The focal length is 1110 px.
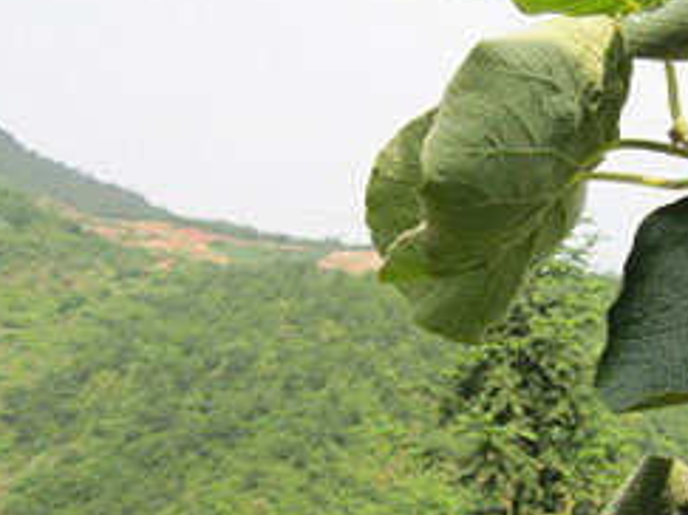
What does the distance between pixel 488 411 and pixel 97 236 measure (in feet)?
166

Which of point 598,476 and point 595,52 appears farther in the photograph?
point 598,476

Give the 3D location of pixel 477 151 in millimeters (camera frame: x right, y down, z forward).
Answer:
(55, -44, 461)

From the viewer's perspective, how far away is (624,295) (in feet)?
1.74

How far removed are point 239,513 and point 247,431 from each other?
5178mm

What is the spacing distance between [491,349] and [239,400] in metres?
24.0

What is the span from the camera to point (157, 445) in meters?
31.0

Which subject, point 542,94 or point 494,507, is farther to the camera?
point 494,507

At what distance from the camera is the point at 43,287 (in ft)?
163

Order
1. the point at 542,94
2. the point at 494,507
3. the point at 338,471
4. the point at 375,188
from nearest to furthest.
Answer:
the point at 542,94 → the point at 375,188 → the point at 494,507 → the point at 338,471

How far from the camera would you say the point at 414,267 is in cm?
58

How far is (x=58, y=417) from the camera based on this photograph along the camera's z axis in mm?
38814

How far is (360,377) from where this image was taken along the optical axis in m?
26.0

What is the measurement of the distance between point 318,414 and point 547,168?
82.7 ft

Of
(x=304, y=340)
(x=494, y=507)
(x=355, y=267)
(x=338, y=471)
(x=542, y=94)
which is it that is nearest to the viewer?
(x=542, y=94)

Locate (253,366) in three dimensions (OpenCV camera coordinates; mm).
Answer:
(-2422, 2997, 30999)

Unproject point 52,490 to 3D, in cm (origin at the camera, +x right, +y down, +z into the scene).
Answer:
(-828, 676, 3316)

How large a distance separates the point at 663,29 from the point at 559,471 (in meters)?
5.40

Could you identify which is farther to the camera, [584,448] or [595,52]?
[584,448]

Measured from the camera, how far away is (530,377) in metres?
5.85

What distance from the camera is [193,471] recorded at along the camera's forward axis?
27.4m

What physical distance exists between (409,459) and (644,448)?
8.81ft

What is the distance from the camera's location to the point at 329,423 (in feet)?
81.1
